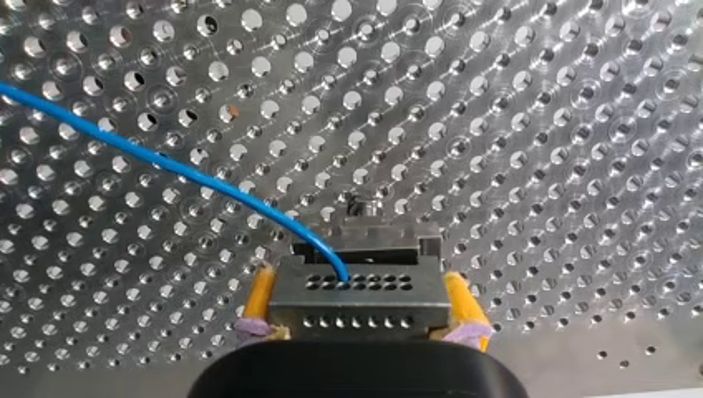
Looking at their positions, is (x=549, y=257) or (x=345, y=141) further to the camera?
(x=549, y=257)

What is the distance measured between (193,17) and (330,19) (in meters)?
0.06

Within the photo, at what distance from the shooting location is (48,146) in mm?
250

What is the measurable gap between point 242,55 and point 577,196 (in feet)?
0.60

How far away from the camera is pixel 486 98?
9.42 inches

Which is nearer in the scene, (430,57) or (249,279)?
(430,57)

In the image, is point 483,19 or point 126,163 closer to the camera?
point 483,19

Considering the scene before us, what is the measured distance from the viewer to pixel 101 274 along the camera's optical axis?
0.29 metres

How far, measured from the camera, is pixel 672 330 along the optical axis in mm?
307

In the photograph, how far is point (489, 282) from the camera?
0.29m

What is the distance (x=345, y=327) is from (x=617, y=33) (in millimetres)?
189

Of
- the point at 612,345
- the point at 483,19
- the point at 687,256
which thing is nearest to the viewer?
the point at 483,19

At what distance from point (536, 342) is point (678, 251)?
0.314 ft

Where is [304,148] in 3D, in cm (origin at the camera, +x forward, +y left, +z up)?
(25.1, 2.5, 3.3)

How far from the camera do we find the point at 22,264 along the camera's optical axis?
28.3 centimetres

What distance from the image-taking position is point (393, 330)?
13.1 centimetres

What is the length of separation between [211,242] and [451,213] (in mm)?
133

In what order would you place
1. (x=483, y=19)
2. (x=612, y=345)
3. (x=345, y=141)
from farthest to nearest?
(x=612, y=345), (x=345, y=141), (x=483, y=19)

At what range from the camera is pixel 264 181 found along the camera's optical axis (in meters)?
0.26

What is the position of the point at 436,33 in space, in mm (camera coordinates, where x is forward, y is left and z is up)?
(225, -37, 81)

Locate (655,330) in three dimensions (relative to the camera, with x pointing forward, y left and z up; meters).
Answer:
(0.307, -0.185, -0.072)

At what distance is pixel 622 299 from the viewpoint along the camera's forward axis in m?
0.30

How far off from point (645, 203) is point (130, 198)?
27.4 centimetres
